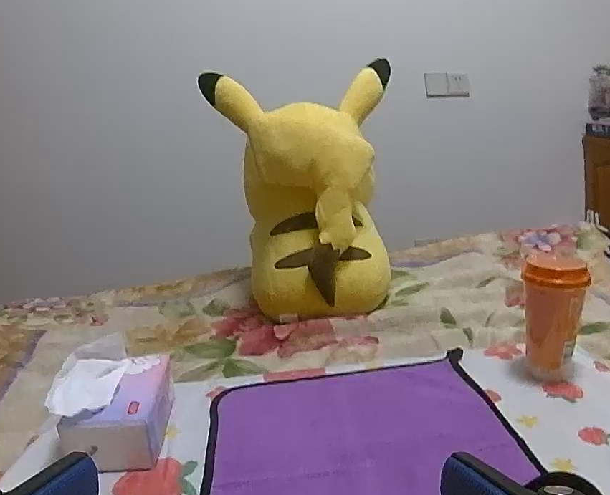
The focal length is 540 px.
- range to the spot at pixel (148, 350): 0.8 m
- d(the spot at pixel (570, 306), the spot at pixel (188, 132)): 1.5 m
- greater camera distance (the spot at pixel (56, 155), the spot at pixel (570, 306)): The spot at pixel (56, 155)
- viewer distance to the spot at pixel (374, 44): 1.8 m
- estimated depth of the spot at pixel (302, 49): 1.8 m
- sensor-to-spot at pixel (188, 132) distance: 1.8 m
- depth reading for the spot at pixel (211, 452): 0.5 m
